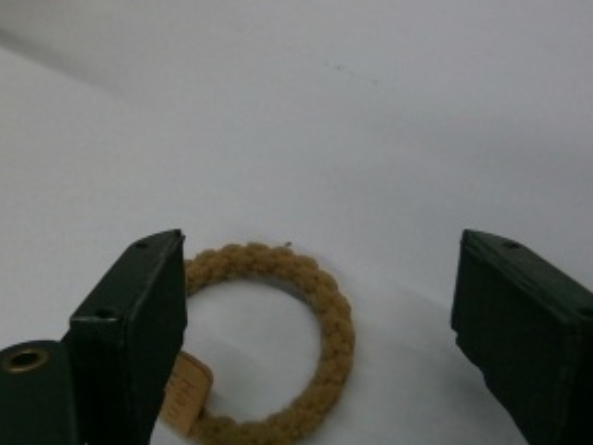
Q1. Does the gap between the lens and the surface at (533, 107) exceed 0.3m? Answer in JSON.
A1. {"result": false}

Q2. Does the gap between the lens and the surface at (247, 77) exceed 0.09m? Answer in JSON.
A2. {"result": true}

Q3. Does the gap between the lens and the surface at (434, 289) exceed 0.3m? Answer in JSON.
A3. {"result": false}

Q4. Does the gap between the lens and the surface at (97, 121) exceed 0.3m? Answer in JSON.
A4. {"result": false}

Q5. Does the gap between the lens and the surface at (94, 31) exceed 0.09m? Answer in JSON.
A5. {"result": true}

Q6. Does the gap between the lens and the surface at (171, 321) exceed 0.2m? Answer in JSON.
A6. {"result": false}

